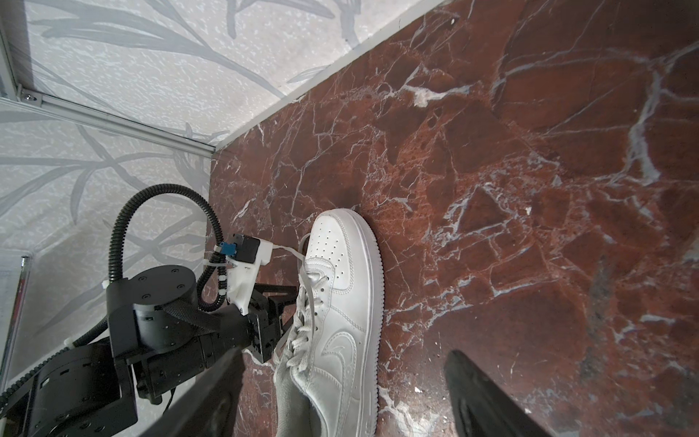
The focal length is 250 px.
Query: from the fingertips, is the sneaker at pixel (328, 360) under 0.1 meters away
Options: No | Yes
Result: No
